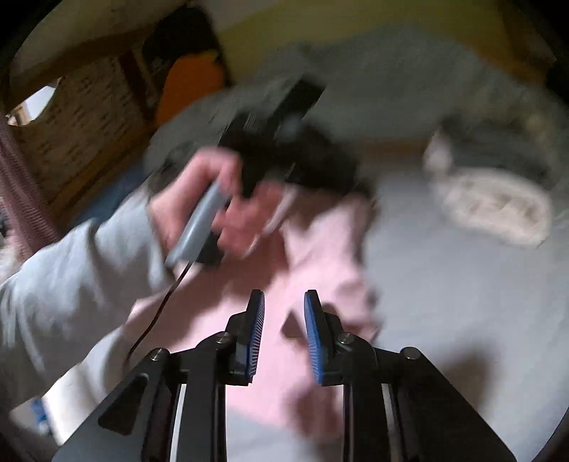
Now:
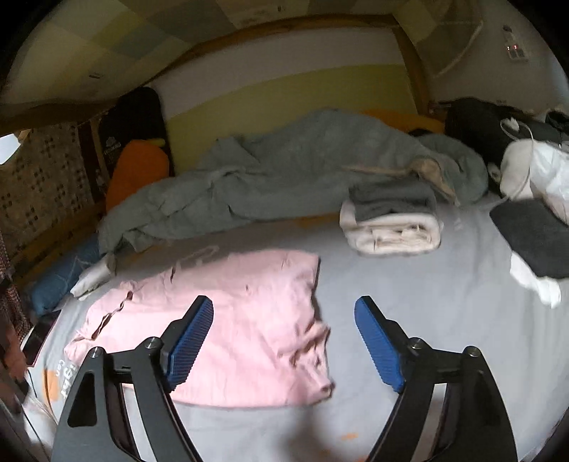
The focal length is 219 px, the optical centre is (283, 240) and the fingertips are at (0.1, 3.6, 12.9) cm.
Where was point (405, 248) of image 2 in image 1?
[506, 229]
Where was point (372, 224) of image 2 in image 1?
[472, 177]
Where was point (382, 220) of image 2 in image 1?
[486, 176]
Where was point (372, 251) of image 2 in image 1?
[462, 220]
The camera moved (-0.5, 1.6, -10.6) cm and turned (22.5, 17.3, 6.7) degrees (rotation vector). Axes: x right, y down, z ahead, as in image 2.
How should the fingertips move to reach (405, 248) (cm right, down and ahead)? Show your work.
Match in image 1: (506, 229)
Lens distortion: too large to triangulate
Depth by eye ≈ 31.1 cm
Right of the camera ≈ 19.4 cm
Down from the camera ≈ 1.4 cm
From the fingertips = (right, down, depth) - fingertips = (19.4, 1.4, 31.1) - (0.1, 3.6, 12.9) = (19.3, -2.2, 18.2) cm
Between the fingers? no
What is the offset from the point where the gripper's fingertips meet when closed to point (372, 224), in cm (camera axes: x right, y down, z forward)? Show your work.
Match in image 1: (472, 177)
Lens distortion: too large to triangulate
Depth by eye ≈ 34.4 cm
Right of the camera ≈ 14.8 cm
Down from the camera ≈ -2.7 cm
From the fingertips = (right, down, depth) - fingertips = (14.8, -2.7, 34.4) - (0.1, 3.6, 12.9) = (14.7, -6.3, 21.5) cm
Between the fingers? no
